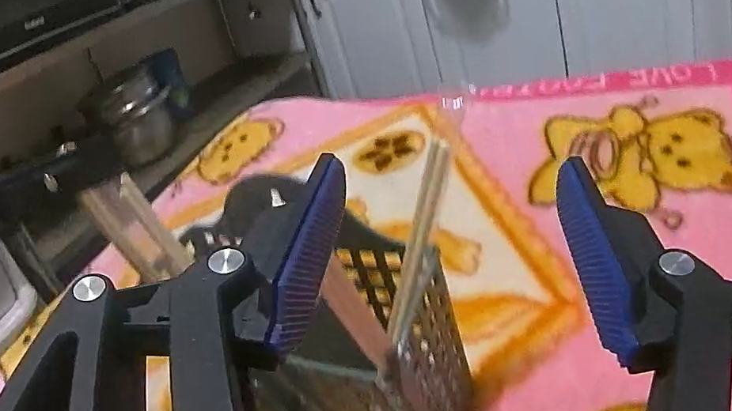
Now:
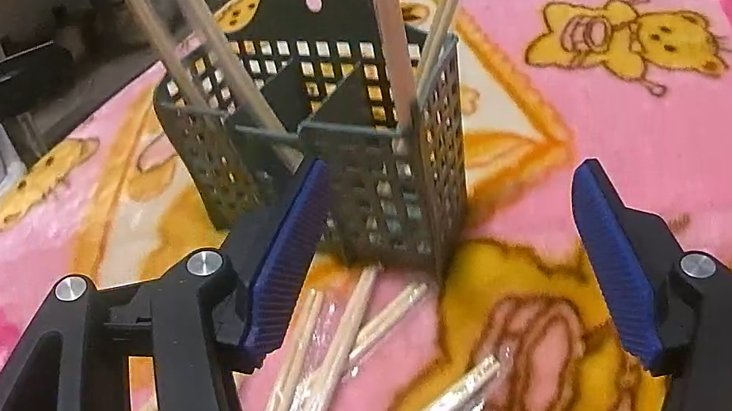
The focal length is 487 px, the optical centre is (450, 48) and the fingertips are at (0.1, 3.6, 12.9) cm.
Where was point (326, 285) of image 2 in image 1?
out of view
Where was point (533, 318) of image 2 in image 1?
out of view
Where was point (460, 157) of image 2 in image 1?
[460, 351]
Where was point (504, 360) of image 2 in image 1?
out of view
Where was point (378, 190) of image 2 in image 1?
[376, 385]
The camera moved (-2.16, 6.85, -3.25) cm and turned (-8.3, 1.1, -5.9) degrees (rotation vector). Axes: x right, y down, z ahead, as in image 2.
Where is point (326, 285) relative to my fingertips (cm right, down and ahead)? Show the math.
Same point in image 1: out of view, so can't triangulate
Estimated depth ≈ 25.9 cm
Right of the camera ≈ -7.4 cm
Down from the camera ≈ 14.2 cm
Offset = (right, down, depth) - fingertips = (-7.4, 14.2, 25.9) - (0.1, 3.6, 12.9) = (-7.5, 10.6, 13.0) cm
Between the fingers? no
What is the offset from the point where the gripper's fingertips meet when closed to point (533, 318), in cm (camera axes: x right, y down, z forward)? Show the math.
Same point in image 1: out of view, so can't triangulate
Estimated depth ≈ 22.7 cm
Right of the camera ≈ 4.4 cm
Down from the camera ≈ 14.4 cm
Offset = (right, down, depth) - fingertips = (4.4, 14.4, 22.7) - (0.1, 3.6, 12.9) = (4.3, 10.8, 9.8) cm
Between the fingers? no
